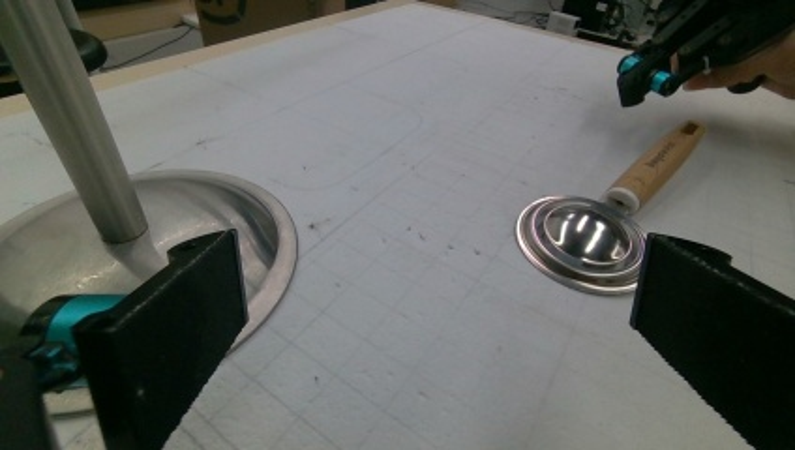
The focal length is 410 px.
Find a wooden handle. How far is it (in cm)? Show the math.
Position in the image: (638, 182)
Opposite edges: (644, 154), (668, 178)
Apparent span = √((668 − 644)² + (178 − 154)²) = 34 px
Real span ≈ 2.2 cm
Depth = focal length × real span / apparent span = 410 × 2.2 / 34 = 26.5 cm
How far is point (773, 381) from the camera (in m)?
0.061
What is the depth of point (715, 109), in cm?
40.5
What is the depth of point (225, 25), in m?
1.518
